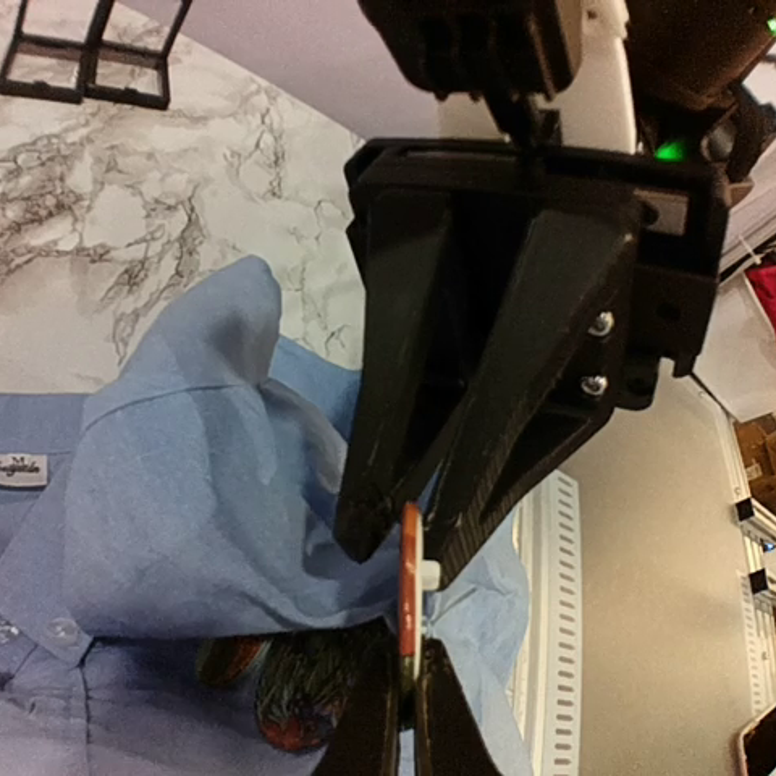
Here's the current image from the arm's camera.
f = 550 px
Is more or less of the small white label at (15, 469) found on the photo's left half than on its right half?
More

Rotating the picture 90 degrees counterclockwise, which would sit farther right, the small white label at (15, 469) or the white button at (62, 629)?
The white button

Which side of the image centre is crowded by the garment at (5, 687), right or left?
Left

